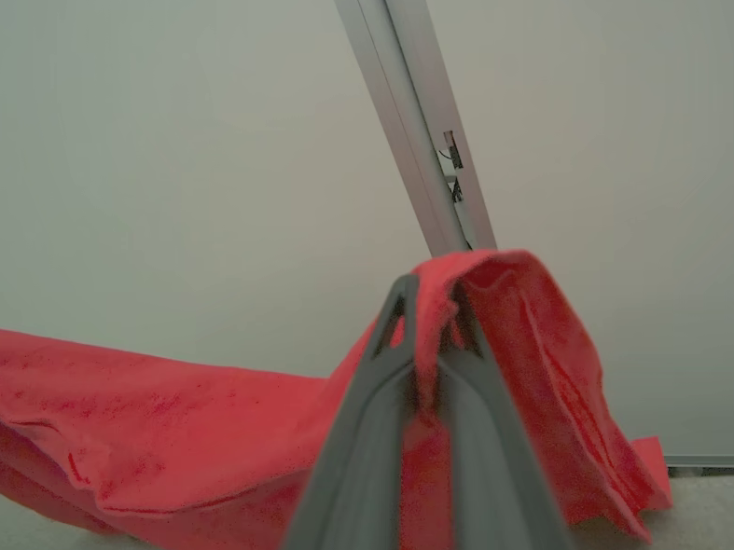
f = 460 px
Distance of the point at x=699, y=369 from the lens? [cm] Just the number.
39.6
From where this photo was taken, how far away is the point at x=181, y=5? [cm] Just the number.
38.9
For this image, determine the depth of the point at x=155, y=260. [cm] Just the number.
54.1
